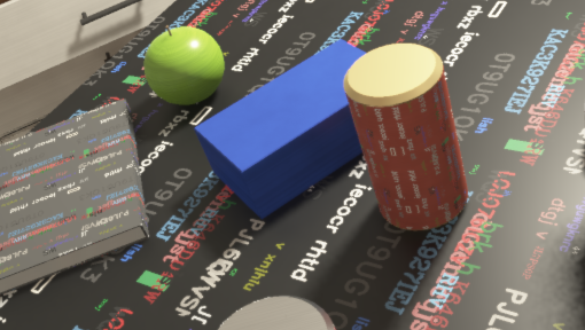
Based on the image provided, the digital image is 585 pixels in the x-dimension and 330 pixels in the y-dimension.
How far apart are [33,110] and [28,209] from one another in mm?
974

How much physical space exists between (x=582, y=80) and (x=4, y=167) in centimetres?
52.1

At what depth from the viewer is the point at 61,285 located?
0.647 meters

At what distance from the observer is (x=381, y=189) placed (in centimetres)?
56.9

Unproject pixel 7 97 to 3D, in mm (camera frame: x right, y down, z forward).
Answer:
(-553, -130, 1595)

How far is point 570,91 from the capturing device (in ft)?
2.135

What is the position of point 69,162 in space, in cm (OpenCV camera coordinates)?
(-20.2, -0.3, 74.5)

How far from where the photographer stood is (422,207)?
0.563 m

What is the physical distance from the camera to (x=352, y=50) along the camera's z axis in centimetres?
68.7

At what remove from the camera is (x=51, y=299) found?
2.094 ft

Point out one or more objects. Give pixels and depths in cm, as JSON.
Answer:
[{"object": "box", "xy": [286, 132], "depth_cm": 62.8}, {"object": "book", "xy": [63, 198], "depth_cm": 70.5}, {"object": "can", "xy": [407, 135], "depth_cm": 52.2}]

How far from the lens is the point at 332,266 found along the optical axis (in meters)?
0.582

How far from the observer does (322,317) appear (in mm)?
504
